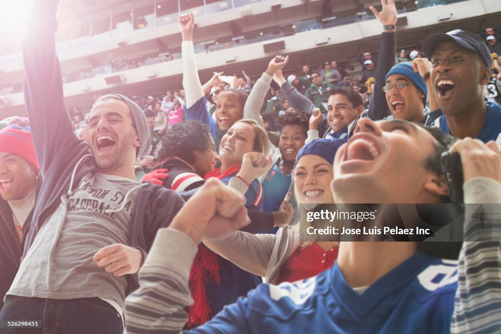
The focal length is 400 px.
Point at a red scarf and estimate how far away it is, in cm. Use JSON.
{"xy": [204, 268], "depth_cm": 160.5}
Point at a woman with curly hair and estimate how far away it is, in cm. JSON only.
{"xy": [284, 160], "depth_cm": 192.1}
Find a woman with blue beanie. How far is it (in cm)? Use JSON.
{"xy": [286, 241], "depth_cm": 136.0}
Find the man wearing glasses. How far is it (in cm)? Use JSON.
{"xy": [407, 94], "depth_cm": 155.4}
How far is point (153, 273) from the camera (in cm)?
95.3
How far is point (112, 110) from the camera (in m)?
1.657
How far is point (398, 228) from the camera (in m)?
1.058
